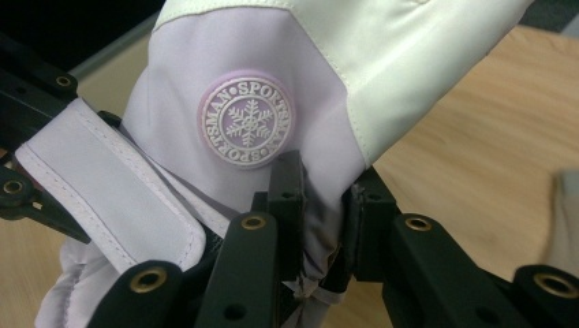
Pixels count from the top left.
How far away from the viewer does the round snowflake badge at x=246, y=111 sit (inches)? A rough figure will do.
3 in.
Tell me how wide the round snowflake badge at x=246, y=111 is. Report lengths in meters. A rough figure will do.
0.03 m.
